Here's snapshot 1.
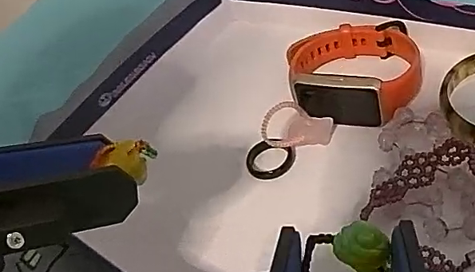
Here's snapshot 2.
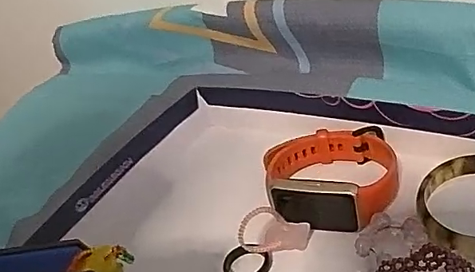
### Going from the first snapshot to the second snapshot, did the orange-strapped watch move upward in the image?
no

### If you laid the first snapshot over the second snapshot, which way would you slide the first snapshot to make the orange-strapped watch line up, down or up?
down

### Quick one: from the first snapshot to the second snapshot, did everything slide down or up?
down

